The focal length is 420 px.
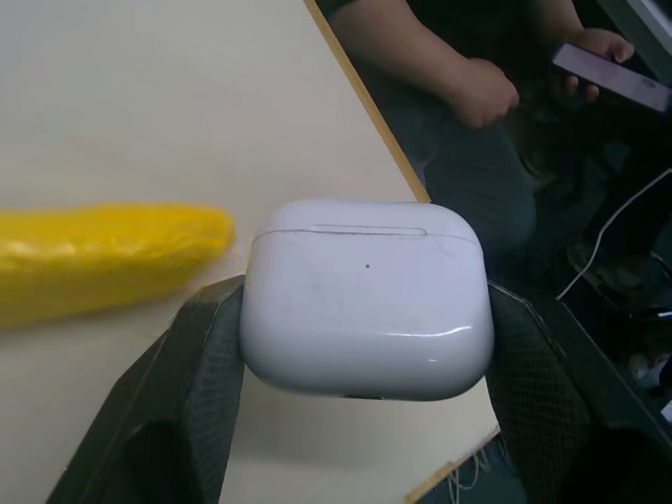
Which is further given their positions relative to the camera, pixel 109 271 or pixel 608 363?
pixel 109 271

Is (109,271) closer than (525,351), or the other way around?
(525,351)

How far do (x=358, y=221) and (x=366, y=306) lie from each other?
0.021 m

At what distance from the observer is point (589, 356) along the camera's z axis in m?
0.063

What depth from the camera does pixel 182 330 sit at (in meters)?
0.069

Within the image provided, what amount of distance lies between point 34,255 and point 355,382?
83 mm

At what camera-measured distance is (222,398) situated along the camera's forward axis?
7.3 cm

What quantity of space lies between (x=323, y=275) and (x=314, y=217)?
0.052 feet

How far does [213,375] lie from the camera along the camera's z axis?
0.068 metres

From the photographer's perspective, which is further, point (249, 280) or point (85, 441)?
point (249, 280)

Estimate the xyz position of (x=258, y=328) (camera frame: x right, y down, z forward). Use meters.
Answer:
(-0.013, 0.014, 0.077)

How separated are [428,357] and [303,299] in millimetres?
25

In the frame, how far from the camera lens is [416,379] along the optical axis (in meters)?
0.075

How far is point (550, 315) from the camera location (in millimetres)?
71

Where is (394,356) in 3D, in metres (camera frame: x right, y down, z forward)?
(0.012, 0.019, 0.075)

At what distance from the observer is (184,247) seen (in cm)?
11.7

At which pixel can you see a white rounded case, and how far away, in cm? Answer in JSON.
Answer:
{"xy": [365, 299], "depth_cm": 7.9}

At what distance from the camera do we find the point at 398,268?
8.4 cm
